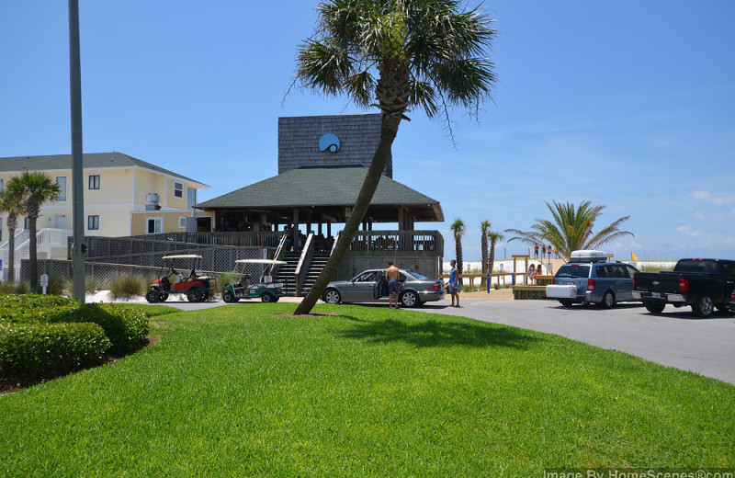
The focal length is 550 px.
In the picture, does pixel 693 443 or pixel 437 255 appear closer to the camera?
pixel 693 443

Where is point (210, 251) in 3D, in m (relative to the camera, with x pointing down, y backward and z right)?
(0.67, -29.72, -8.40)

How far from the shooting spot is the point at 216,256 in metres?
29.8

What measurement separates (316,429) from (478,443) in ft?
5.14

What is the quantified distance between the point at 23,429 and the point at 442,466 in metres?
4.12

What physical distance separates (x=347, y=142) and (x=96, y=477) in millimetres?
34723

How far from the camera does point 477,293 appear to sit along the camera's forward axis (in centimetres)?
3256

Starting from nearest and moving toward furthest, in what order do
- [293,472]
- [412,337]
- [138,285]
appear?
[293,472]
[412,337]
[138,285]

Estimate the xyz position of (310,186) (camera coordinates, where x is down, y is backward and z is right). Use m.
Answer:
(-3.14, -32.91, -3.35)

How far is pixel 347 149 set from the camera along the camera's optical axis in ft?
125

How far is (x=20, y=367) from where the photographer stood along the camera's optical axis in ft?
24.5

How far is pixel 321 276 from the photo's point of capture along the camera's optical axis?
48.1 feet

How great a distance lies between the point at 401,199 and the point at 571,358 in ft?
67.6

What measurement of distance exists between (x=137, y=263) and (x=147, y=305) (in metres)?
13.4

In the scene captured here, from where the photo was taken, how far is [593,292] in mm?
21281

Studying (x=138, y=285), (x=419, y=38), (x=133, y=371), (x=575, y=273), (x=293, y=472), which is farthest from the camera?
(x=138, y=285)

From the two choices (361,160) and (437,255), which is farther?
(361,160)

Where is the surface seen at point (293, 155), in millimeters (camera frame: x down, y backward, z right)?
(-5827, -38844, -5183)

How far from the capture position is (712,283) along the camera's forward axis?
1862 centimetres

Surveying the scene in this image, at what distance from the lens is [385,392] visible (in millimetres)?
6605

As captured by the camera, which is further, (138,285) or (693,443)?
(138,285)

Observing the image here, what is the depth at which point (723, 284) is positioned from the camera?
739 inches

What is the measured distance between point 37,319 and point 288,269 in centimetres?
1890
